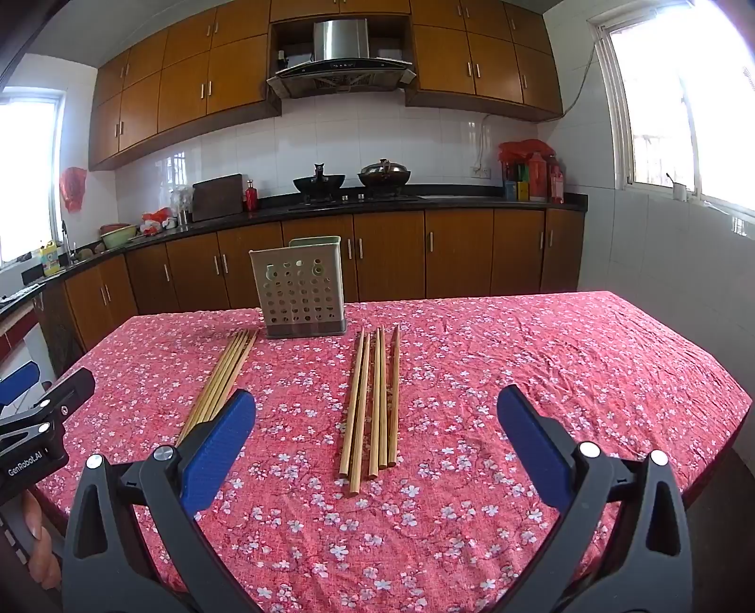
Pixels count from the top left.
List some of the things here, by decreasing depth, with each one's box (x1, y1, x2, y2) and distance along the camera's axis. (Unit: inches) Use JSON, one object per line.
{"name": "red bottle", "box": [244, 180, 258, 212], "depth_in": 69.2}
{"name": "red plastic bag", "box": [498, 139, 555, 164], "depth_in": 67.3}
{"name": "red plastic bag", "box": [142, 207, 172, 224], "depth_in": 66.7}
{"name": "gas stove", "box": [303, 190, 423, 207], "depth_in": 64.6}
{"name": "red bottle", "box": [528, 152, 548, 202], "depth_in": 61.5}
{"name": "black wok", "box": [358, 158, 411, 192], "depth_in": 60.6}
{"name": "black wok", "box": [293, 164, 345, 200], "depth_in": 59.7}
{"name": "red bottle", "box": [549, 164, 564, 204], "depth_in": 59.1}
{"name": "wooden chopstick", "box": [339, 328, 364, 476], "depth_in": 8.9}
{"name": "wooden chopstick", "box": [368, 328, 380, 479], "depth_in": 8.5}
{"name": "wooden chopstick", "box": [350, 333, 371, 494], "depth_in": 8.2}

